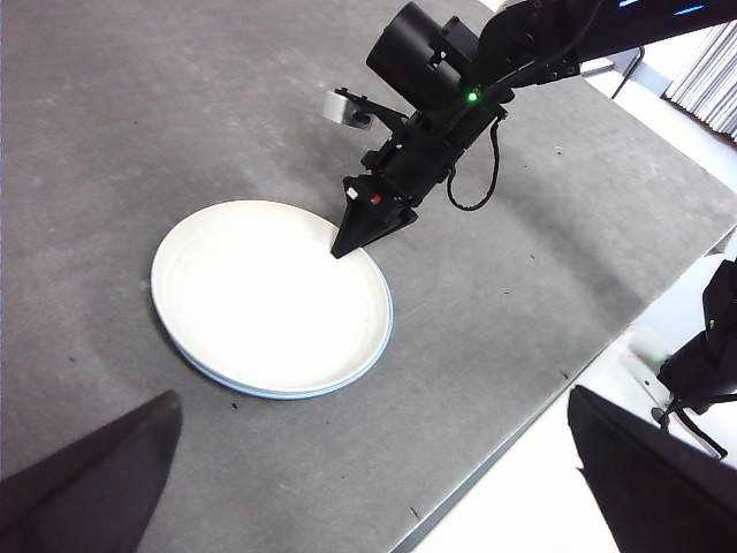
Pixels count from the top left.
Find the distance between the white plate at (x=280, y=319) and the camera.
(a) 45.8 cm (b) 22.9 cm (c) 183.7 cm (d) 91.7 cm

a

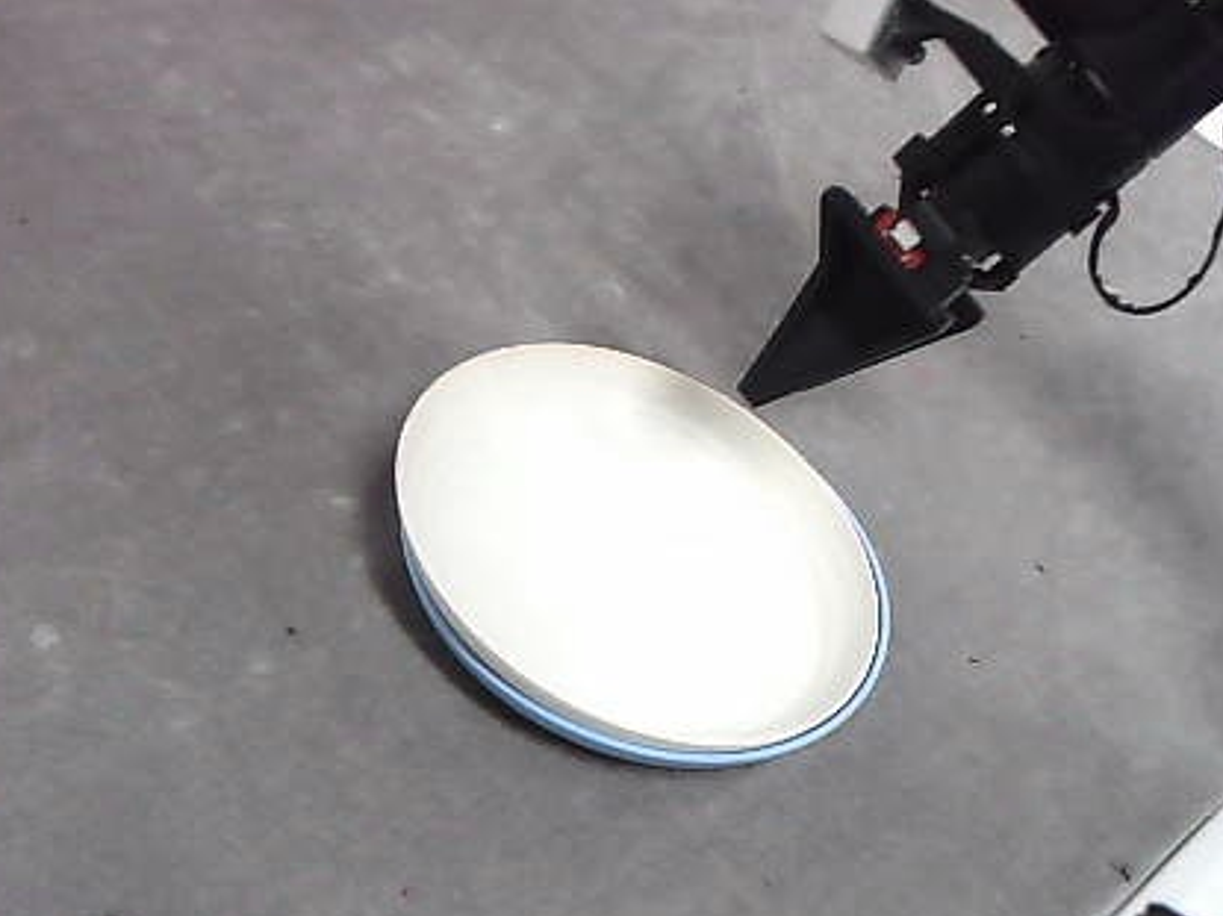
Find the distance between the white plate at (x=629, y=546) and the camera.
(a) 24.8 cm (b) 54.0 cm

b

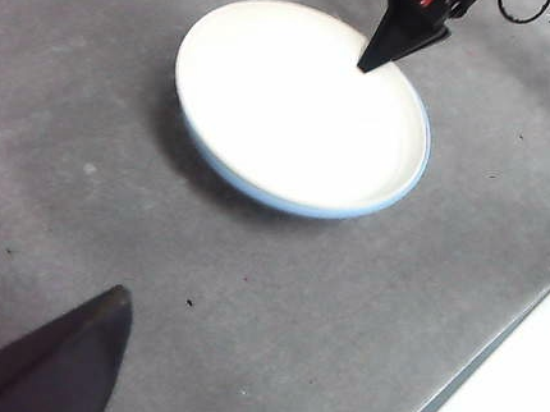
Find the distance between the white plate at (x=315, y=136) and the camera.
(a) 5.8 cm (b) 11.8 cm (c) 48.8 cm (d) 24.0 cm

c

